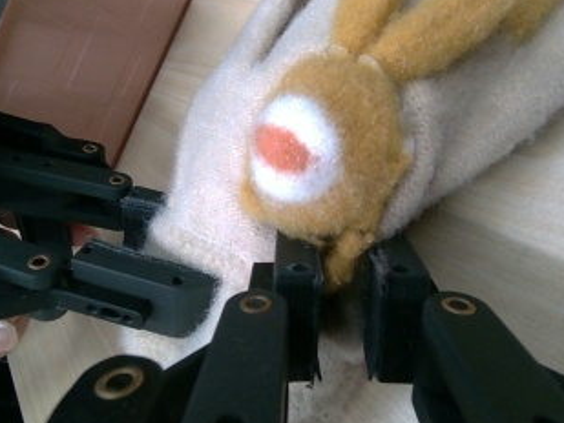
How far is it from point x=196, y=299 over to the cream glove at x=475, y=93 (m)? 0.078 m.
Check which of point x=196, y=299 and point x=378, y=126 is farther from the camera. Point x=196, y=299.
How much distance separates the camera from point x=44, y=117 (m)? 0.197 m.
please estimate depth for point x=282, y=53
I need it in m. 0.090 m.
